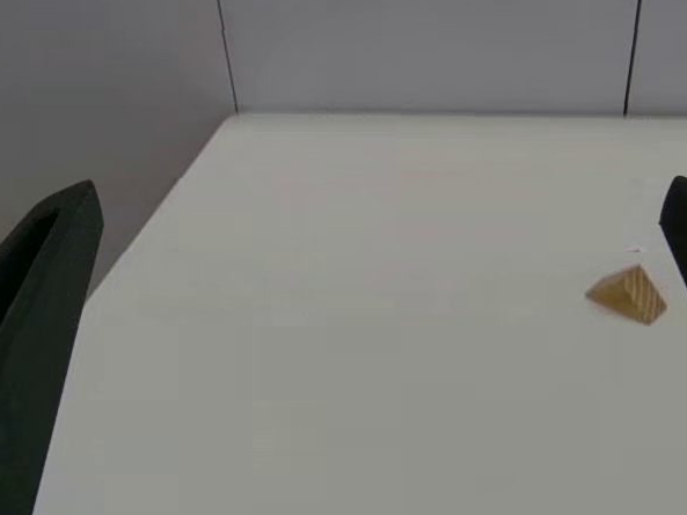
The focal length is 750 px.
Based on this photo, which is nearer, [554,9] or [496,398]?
[496,398]

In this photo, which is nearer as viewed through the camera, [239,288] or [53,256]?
[53,256]

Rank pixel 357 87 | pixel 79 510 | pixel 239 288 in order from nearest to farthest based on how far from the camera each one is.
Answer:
pixel 79 510 < pixel 239 288 < pixel 357 87

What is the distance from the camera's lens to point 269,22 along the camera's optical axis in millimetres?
734

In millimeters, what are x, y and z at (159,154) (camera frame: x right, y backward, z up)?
(-214, -864, 120)

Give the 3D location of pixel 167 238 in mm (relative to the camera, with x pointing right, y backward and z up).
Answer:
(-143, -607, 16)

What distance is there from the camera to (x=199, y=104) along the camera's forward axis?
0.81 meters

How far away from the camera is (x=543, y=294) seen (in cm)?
51.1

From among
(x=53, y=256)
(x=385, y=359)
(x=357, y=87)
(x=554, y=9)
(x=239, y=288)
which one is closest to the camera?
(x=53, y=256)

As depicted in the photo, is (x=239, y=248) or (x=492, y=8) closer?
(x=239, y=248)

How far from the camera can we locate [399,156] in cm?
68.6

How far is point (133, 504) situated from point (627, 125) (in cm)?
54.4

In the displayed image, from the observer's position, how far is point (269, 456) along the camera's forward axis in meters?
0.42

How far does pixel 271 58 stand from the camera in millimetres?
759

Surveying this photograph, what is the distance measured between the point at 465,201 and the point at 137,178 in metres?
0.45

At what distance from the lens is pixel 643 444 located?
0.41m

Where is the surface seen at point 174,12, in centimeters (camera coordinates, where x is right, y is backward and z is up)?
(-17.2, -74.9, 25.0)

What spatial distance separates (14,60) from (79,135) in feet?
0.35

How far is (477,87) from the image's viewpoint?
0.73m

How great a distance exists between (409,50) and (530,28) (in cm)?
11.5

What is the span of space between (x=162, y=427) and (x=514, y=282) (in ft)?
0.83

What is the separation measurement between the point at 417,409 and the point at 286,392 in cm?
8.0

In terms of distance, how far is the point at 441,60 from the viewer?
72.2 centimetres
